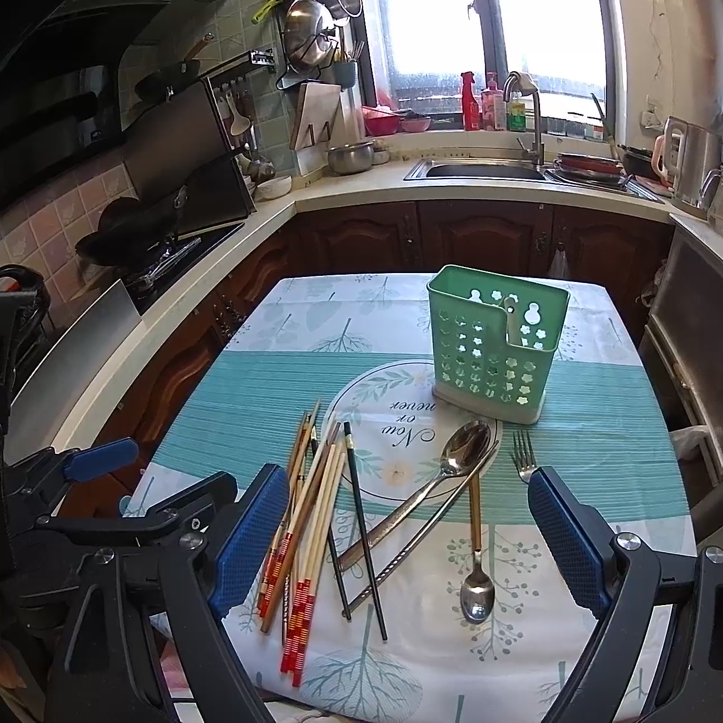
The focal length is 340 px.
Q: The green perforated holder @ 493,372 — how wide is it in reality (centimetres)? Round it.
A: 12 centimetres
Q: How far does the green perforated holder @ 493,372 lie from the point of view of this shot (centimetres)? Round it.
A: 34 centimetres
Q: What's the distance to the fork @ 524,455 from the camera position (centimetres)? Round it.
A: 34 centimetres
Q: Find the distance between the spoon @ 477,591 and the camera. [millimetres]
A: 236 millimetres
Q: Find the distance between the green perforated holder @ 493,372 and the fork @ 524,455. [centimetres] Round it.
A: 9 centimetres
